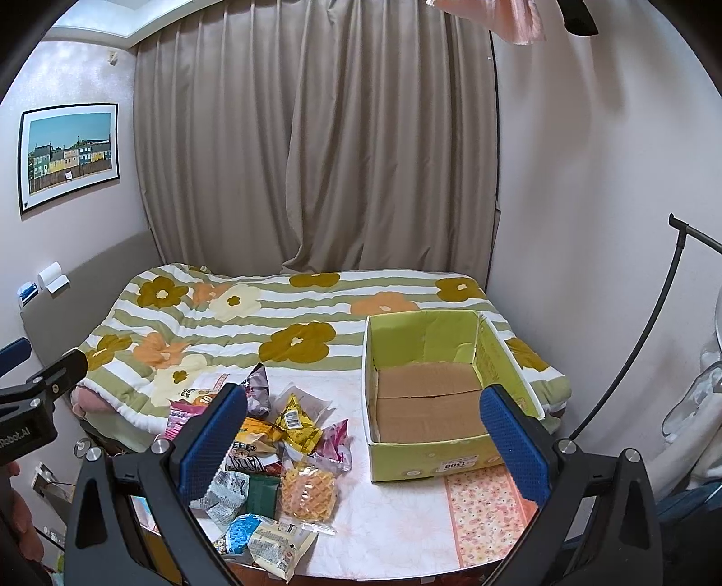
[request] Can you measure the green cardboard box at pixel <445, 397> to pixel <386, 150>? Round it.
[reply] Approx. 130 cm
[request] Of the two, the table at pixel <397, 532> and the green cardboard box at pixel <445, 397>, which is closest to the camera?
[reply] The table
[request] For this image, determine the depth of pixel <192, 289>. Round it.
[reply] Approx. 133 cm
[request] Quick sanity check: pixel <515, 458> more than 4 cm out from the camera? True or false?
[reply] True
[request] Looking at this photo, is pixel <571, 217> or pixel <348, 114> farther from where the picture was taken?
[reply] Pixel <348, 114>
